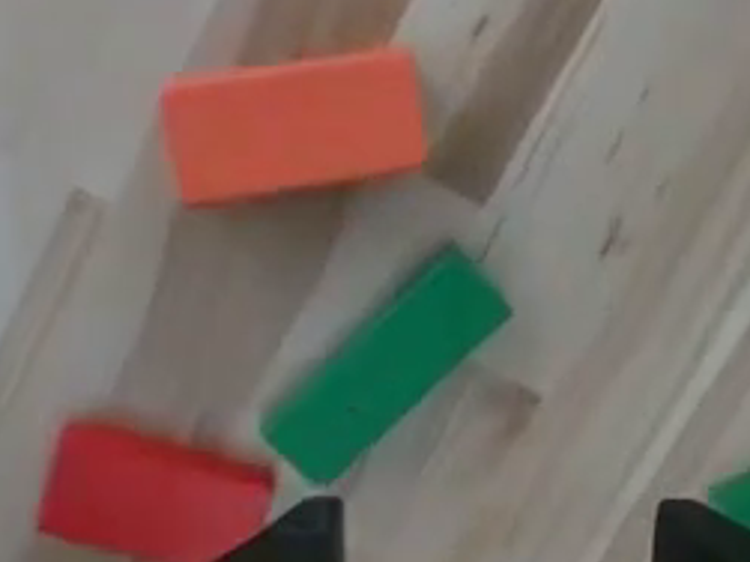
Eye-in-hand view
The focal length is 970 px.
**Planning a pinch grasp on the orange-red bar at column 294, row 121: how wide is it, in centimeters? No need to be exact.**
around 3 cm

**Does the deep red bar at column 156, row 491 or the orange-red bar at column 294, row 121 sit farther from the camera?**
the deep red bar

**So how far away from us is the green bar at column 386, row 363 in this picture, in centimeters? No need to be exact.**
around 27 cm

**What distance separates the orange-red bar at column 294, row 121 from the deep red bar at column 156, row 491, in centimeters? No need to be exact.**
around 11 cm

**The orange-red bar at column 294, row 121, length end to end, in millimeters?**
around 64 mm

